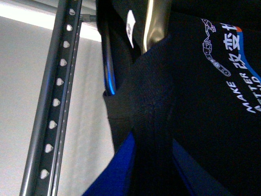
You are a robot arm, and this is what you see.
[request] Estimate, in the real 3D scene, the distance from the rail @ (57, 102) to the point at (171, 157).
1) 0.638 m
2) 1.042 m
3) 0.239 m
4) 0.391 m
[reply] 4
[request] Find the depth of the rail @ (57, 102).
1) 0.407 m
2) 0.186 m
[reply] 1
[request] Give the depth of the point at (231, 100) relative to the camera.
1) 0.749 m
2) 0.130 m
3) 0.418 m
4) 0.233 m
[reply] 4
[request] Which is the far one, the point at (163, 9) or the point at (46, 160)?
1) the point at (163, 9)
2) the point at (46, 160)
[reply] 2
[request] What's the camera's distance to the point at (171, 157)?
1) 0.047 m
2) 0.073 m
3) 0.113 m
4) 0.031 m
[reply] 2
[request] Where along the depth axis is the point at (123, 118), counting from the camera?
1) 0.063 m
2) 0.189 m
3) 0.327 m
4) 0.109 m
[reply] 4
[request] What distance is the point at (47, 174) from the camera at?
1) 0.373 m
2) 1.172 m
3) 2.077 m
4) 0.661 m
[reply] 1
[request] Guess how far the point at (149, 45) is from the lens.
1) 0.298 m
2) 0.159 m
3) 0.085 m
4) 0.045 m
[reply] 3
